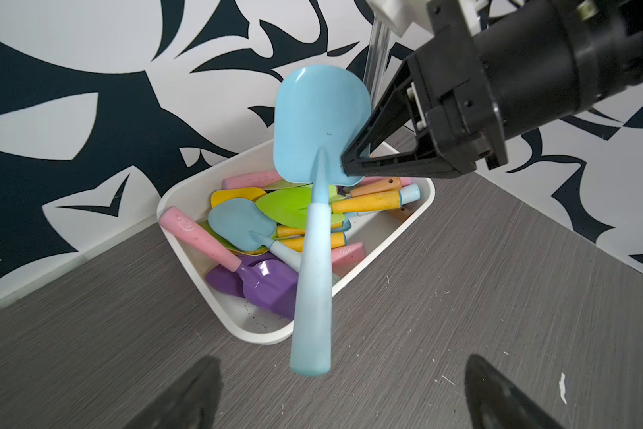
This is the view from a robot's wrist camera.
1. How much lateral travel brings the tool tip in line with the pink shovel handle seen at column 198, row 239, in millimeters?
164mm to the left
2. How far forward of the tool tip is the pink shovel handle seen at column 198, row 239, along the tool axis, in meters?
~0.213m
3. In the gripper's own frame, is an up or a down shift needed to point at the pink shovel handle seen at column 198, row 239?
down
